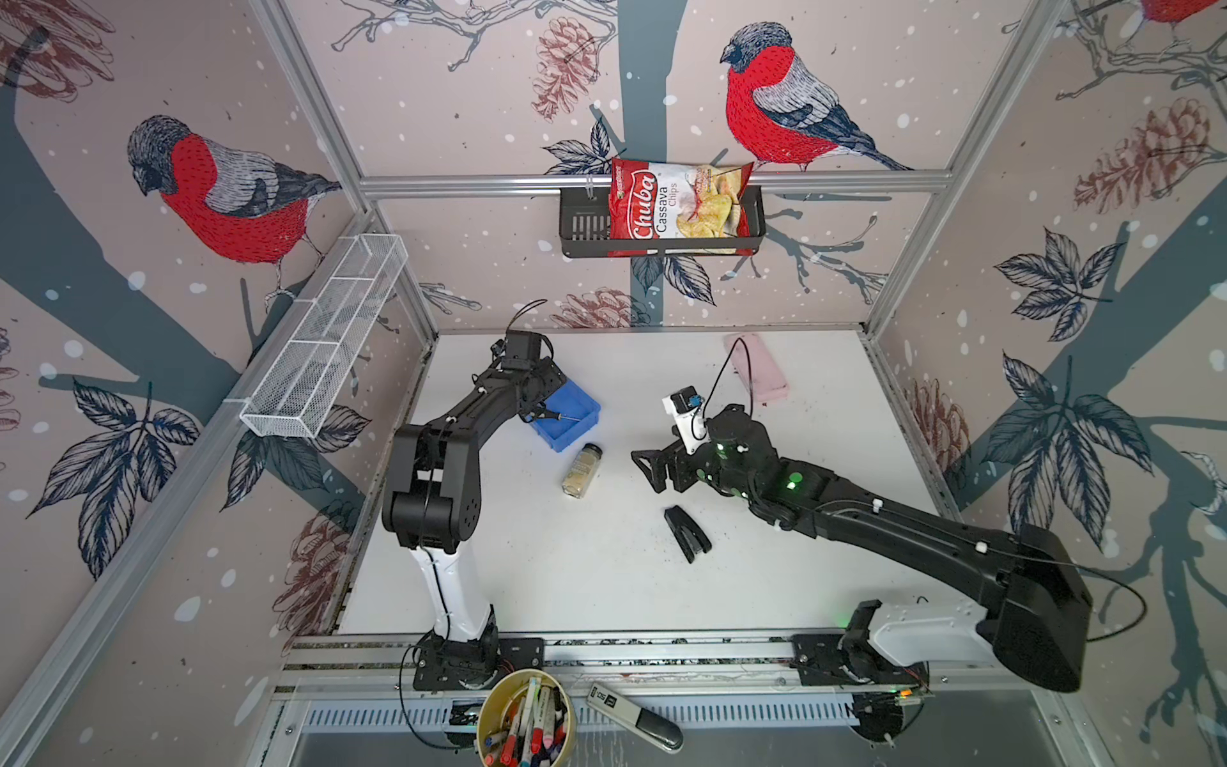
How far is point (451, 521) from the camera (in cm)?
51.2
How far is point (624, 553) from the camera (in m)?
0.87
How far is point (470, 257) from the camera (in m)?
1.11
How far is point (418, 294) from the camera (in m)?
1.17
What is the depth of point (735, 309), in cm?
123.8
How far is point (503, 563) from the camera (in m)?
0.89
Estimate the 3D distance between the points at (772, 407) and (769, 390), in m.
0.04
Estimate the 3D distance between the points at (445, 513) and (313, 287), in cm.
54.6
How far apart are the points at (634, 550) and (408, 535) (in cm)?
45.8
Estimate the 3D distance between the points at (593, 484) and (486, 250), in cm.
59.4
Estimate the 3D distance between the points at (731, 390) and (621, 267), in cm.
40.2
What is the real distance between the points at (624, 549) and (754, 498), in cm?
37.9
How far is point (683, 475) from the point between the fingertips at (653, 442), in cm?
10.7
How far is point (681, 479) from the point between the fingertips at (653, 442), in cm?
10.9
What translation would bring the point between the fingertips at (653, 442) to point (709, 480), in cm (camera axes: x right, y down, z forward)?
7.3, 3.5, -11.6
